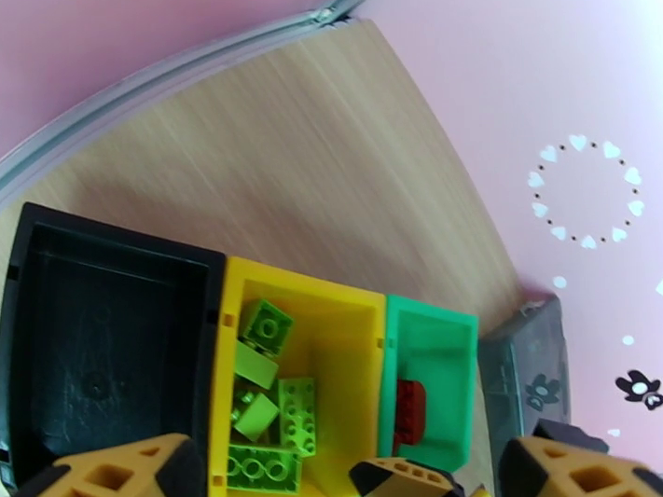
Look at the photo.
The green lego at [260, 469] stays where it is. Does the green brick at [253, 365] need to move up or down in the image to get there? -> down
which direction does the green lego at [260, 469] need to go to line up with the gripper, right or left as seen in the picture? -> right
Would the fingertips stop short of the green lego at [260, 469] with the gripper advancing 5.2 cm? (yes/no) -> yes
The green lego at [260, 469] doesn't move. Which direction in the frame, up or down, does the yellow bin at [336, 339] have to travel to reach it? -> down
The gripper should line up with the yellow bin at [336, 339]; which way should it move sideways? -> left
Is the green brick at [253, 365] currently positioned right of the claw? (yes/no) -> no
